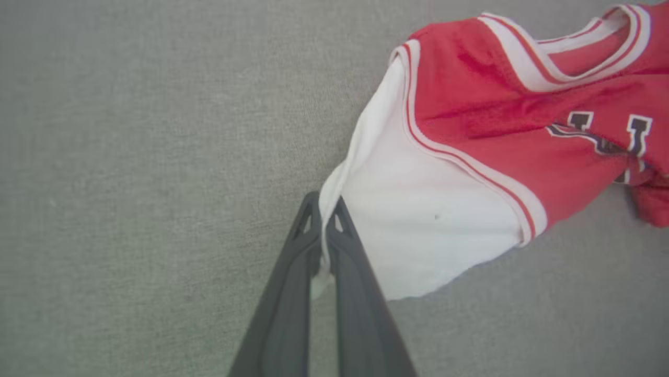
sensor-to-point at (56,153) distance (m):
0.16
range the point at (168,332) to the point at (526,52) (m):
0.27
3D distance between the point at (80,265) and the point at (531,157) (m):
0.29
